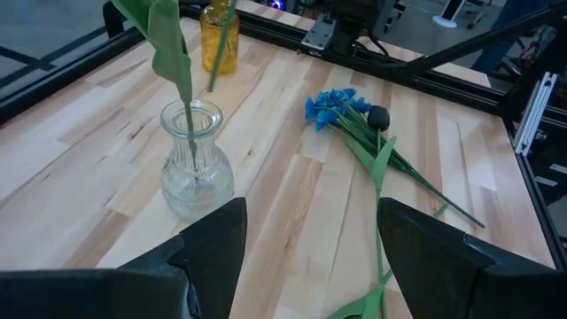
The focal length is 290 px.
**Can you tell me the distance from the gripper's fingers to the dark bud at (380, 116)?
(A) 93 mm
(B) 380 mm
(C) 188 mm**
B

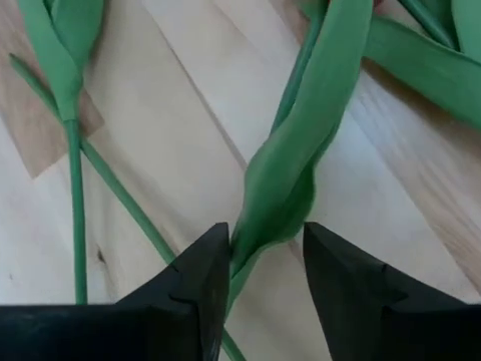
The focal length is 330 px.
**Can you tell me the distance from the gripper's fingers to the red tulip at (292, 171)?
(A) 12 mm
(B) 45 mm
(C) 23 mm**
C

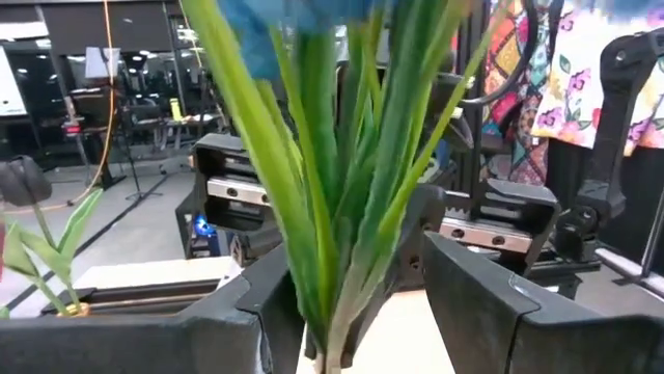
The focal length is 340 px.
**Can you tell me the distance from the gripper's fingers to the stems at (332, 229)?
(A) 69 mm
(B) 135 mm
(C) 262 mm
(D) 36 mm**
D

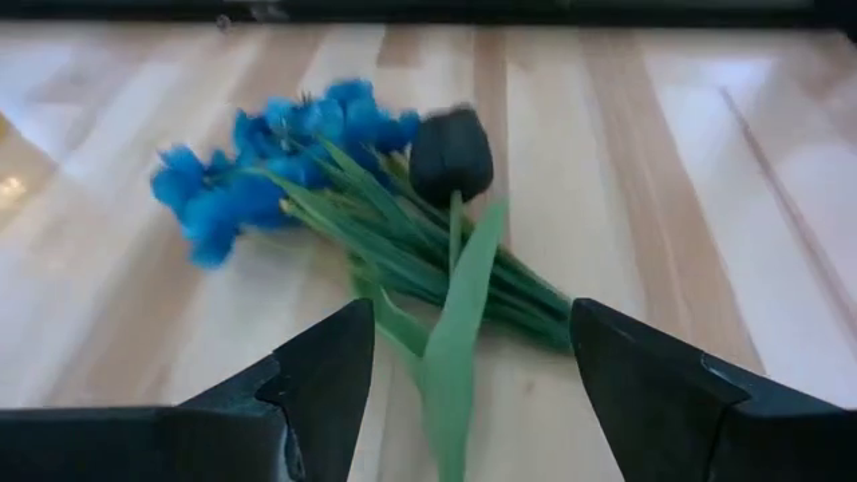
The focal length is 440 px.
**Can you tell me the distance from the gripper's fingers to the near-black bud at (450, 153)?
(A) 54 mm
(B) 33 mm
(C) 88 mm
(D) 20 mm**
C

